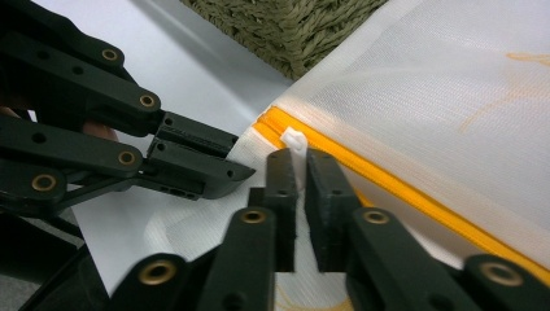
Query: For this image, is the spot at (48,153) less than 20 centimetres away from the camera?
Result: Yes.
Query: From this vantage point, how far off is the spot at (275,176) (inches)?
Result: 3.2 inches.
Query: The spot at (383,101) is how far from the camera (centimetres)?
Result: 10.8 centimetres.
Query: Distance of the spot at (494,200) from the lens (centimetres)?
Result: 10.0 centimetres.
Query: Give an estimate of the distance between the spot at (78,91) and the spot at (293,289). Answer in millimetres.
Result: 100 millimetres.
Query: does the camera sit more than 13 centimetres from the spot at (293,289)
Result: No.
